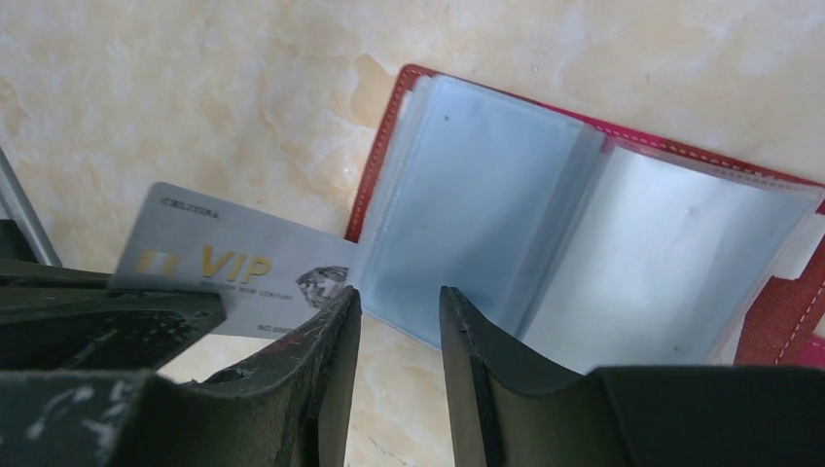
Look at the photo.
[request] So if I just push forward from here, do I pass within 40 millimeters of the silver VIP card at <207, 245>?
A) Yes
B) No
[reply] B
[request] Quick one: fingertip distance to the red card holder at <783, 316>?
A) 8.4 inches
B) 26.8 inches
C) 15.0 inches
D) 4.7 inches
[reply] D
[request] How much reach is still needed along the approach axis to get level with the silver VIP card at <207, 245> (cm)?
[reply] 1.1 centimeters.
